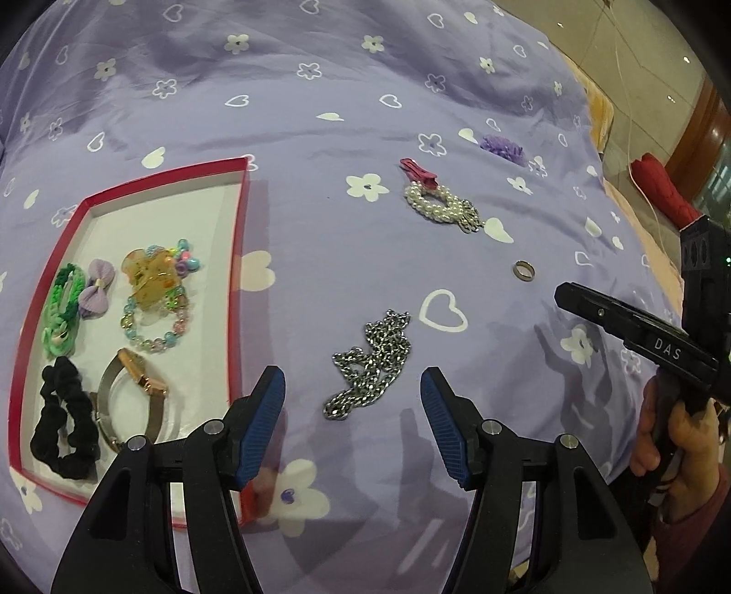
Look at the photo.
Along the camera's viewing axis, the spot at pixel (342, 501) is 11.1 cm out.
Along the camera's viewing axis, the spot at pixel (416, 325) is 18.7 cm out.
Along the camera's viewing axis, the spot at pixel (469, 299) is 20.6 cm out.
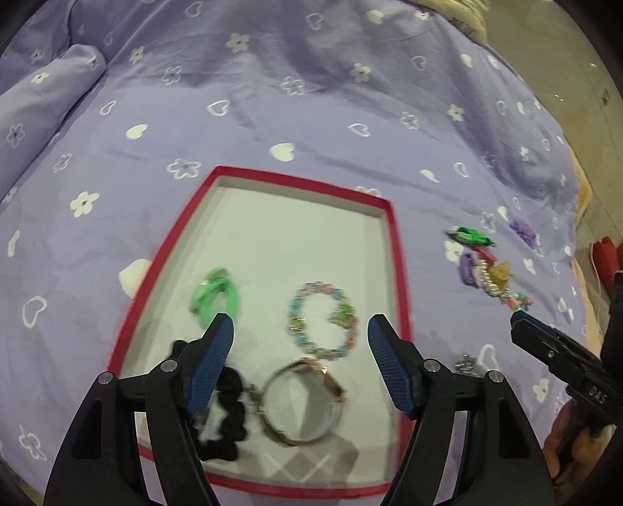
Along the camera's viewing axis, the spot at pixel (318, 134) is 34.5 cm out.
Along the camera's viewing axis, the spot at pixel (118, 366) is 12.2 cm out.
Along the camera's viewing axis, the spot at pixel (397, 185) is 32.4 cm out.
